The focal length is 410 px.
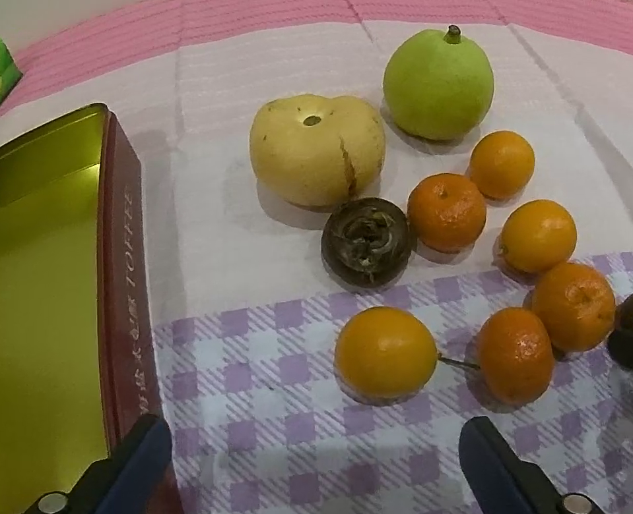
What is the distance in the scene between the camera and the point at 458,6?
328 mm

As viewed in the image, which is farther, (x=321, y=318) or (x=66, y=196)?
(x=66, y=196)

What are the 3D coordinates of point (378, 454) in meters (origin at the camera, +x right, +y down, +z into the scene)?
(0.026, 0.081, 0.153)

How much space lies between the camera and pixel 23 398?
16.7 cm

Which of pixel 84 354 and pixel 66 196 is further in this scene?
pixel 66 196

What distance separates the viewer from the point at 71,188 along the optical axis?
0.756ft

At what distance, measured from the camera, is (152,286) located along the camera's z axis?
0.196m

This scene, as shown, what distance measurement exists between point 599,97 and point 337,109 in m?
0.250

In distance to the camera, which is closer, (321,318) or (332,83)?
(321,318)

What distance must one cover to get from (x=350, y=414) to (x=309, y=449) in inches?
0.91

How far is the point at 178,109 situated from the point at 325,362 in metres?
0.201

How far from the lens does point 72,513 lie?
5.7cm

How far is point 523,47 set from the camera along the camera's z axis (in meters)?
0.293

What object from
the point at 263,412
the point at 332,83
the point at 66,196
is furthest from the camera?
the point at 332,83

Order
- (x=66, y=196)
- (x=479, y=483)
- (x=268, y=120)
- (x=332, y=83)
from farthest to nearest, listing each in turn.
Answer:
(x=332, y=83) → (x=66, y=196) → (x=268, y=120) → (x=479, y=483)

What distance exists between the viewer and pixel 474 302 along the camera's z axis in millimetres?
184

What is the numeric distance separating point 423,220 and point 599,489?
0.159 m

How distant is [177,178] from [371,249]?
127 millimetres

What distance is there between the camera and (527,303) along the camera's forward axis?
182mm

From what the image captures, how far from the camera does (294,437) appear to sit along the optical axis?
15.8cm

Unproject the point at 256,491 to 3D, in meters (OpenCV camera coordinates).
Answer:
(-0.025, 0.097, 0.147)

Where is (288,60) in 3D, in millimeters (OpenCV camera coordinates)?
(-21, -148, 279)

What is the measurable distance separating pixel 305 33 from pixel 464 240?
0.227 m
